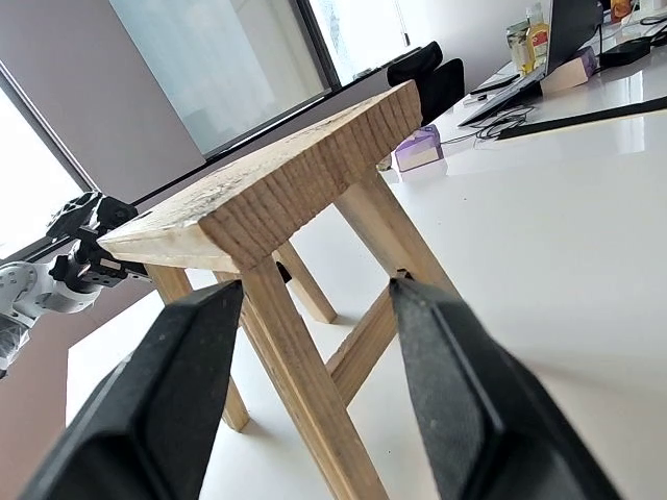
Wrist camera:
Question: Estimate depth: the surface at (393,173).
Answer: 800 millimeters

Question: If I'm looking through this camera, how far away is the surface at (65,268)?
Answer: 357 millimeters

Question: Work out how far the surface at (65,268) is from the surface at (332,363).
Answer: 361 millimeters

